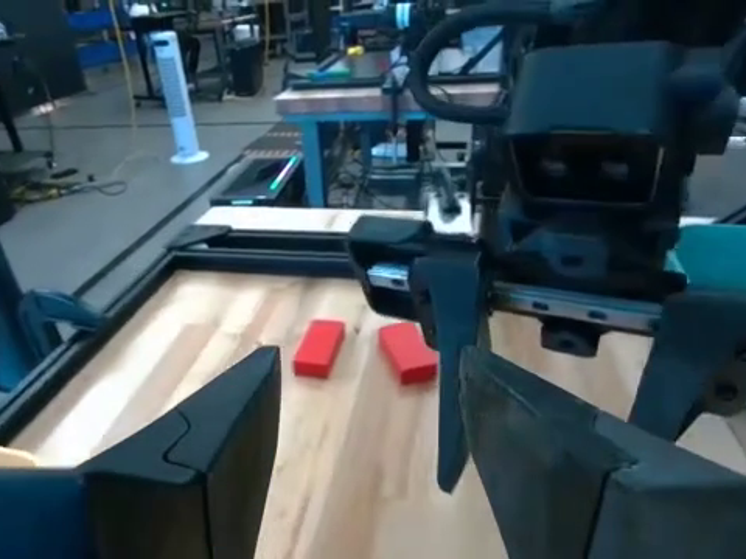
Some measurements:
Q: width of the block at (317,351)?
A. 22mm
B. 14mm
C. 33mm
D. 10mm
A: C. 33mm
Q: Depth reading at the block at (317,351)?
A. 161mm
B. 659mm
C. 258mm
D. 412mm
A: D. 412mm
